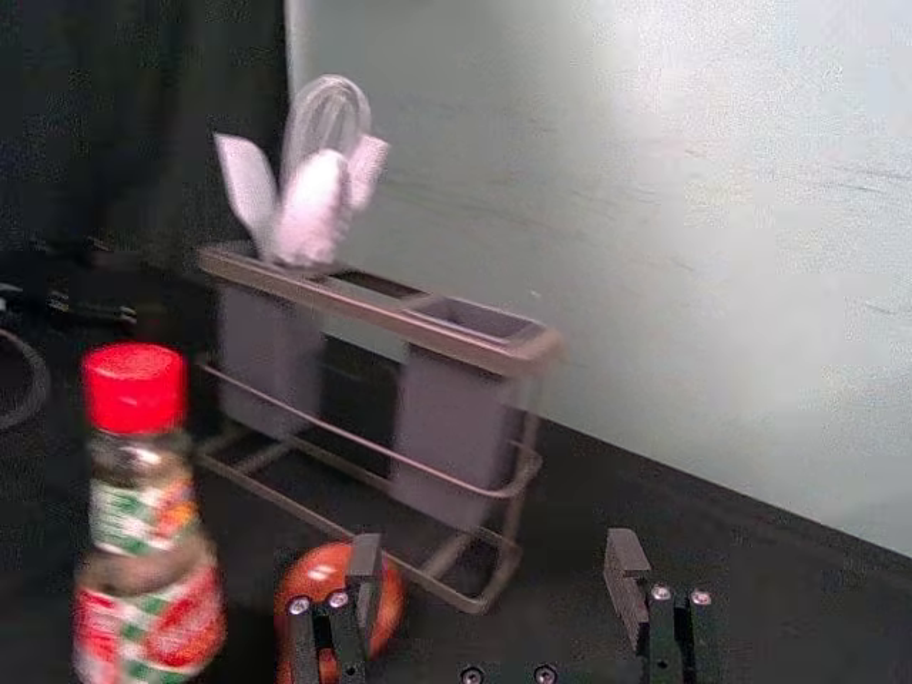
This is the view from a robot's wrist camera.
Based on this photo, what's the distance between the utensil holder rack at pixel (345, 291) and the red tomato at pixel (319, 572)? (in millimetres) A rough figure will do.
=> Roughly 170 mm
